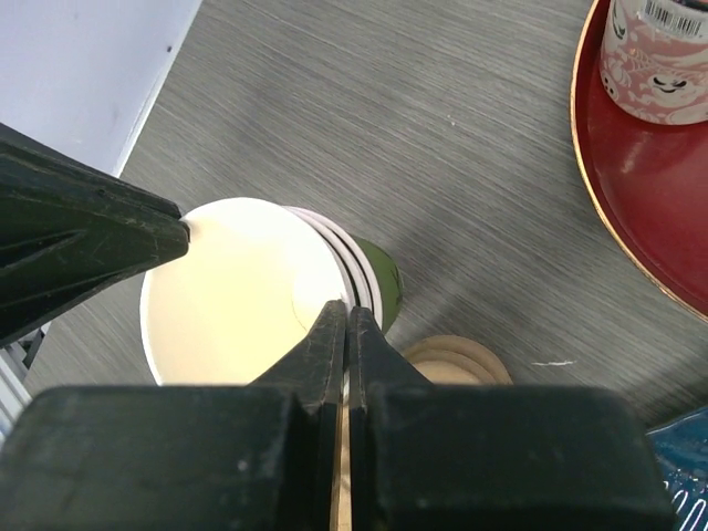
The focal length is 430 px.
Work out how far left or right the red plate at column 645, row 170 is from the claw.
Right 0.174 m.

what depth is the red plate at
0.254 m.

